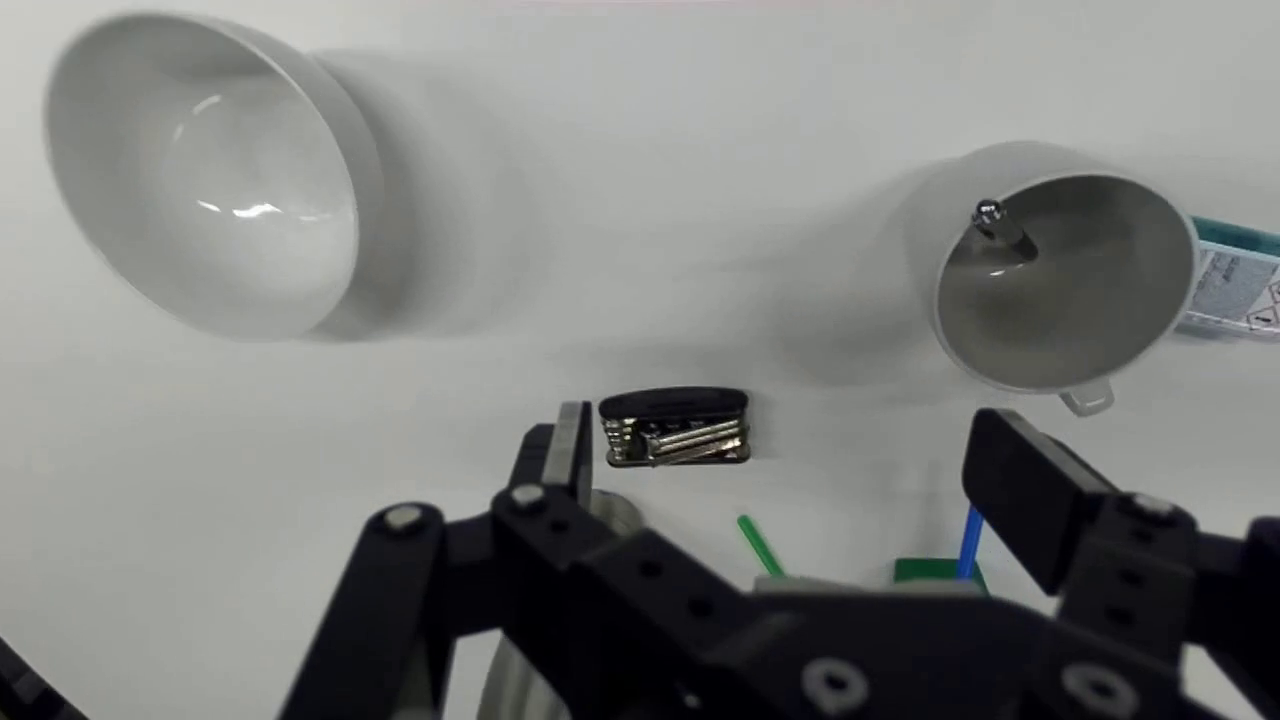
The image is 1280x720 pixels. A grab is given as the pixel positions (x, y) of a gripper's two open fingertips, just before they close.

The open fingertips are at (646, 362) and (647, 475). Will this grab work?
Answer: Yes

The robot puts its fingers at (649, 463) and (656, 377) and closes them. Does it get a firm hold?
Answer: Yes

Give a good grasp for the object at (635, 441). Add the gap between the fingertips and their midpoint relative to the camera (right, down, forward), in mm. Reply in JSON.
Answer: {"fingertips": [[644, 471], [705, 365]], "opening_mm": 90, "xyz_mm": [27, 38, 421]}

